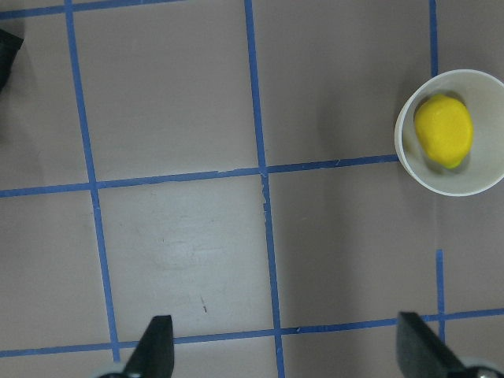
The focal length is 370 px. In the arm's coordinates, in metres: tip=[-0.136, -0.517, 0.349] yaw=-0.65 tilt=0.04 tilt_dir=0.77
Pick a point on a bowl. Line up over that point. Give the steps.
Bowl: at (476, 88)
Spot straight below the gripper: (263, 213)
Offset right in the image ≈ 0.267 m
Offset up in the image ≈ 0.158 m
Image right, in the arm's axes = (cos(yaw), sin(yaw)) = (cos(-0.65), sin(-0.65)) = (0.796, -0.605)
Image up, in the arm's axes = (-sin(yaw), cos(yaw)) = (0.605, 0.796)
Move = offset right × image right + offset up × image up = 0.267 × (0.796, -0.605) + 0.158 × (0.605, 0.796) = (0.308, -0.036) m
Goal = tip + move = (-0.136, -0.517) + (0.308, -0.036) = (0.172, -0.553) m
Length of the move = √(0.308² + (-0.036)²) = 0.310 m
Lined up already (within 0.02 m)? 0.310 ≥ 0.02, so no
